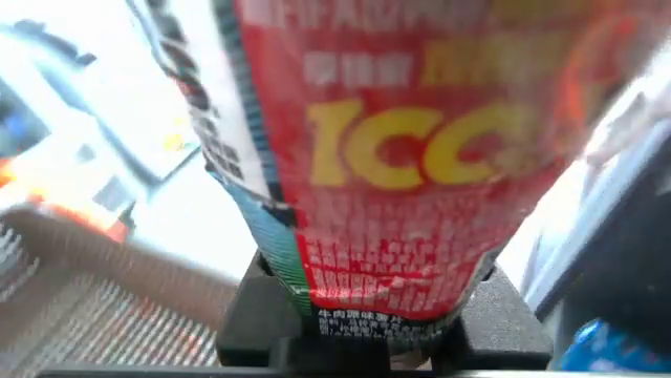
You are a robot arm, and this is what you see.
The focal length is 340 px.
[request] Which has the lower depth value, the point at (596, 338) or the point at (156, 336)?
[reply] The point at (156, 336).
[request] Which has the lower depth value, the point at (560, 296) or the point at (63, 318)?
[reply] The point at (63, 318).
[request] Which has the lower depth value, the point at (171, 288) or the point at (583, 313)?
[reply] The point at (171, 288).
[request] what is distance between the point at (171, 288) and the point at (63, 318)
Give it in millimetres.
[reply] Roughly 134 millimetres.
[request] I'd like to know the distance between the point at (583, 313) and the point at (4, 269). Give it in millimetres.
[reply] Roughly 779 millimetres.
[request] I want to know how far the point at (4, 269) is from the camera. Give it in millimetres.
[reply] Roughly 387 millimetres.
